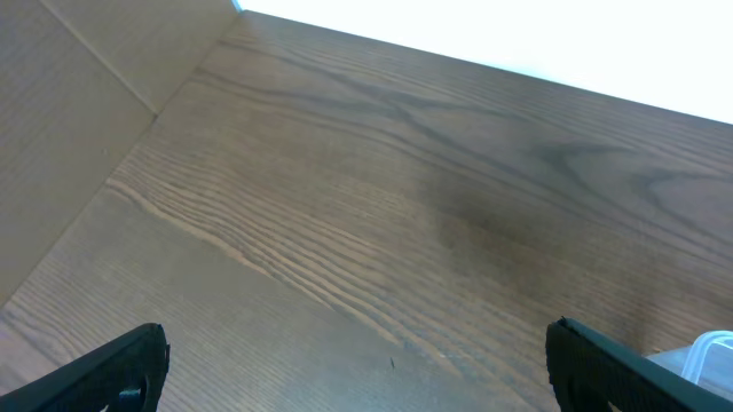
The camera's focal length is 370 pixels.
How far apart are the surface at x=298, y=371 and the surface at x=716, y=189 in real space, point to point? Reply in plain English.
Just about 450 millimeters.

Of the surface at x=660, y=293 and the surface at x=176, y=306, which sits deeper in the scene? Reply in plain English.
Probably the surface at x=176, y=306.

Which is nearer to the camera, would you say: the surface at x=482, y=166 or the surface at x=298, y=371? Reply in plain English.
The surface at x=298, y=371 is in front.

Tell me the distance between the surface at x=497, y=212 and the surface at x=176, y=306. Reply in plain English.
Around 366 millimeters.

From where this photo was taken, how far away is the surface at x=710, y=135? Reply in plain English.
Its depth is about 388 millimeters.

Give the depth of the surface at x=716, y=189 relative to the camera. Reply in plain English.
Approximately 364 millimeters.

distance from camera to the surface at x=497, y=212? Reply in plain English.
The depth is 393 millimeters.

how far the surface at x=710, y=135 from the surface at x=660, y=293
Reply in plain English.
Best guess: 188 millimeters.

